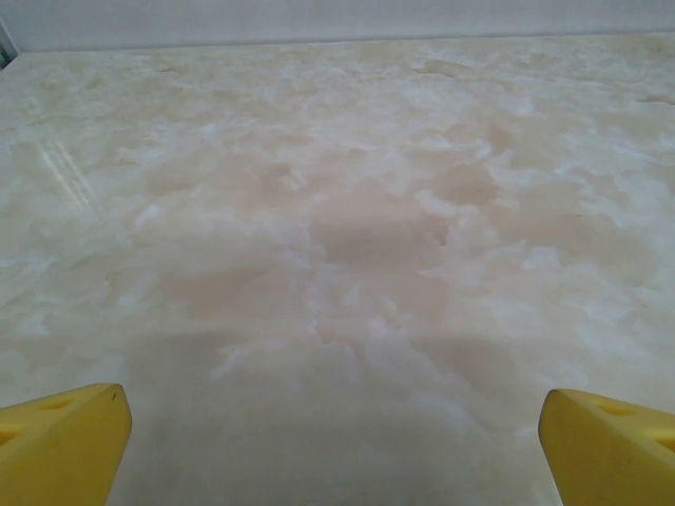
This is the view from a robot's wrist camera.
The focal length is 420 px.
What is the distance between the camera and the point at (615,382)? Reply in plain English.
Roughly 15.8 cm from the viewpoint.
Could you estimate how far the point at (104,142) is from the camera? Reply in plain English.
Depth: 27.3 cm.
Estimate the distance from the camera to the point at (615,450). Reply in plain English.
The point at (615,450) sits about 7.0 cm away.
Of the point at (435,230) and the point at (59,386), which sits deeper in the scene? Reply in plain English.
The point at (435,230).
Report the depth value at the point at (21,383). Reply in plain English.
I'd say 16.4 cm.
Please tell me the depth of the point at (188,444) as seen from the camera. Reply in plain English.
14.7 cm or so.
How far would I have to move to get from the point at (104,142) to the point at (188,444) in a straight line? Reply in plain English.
The distance is about 21.4 cm.
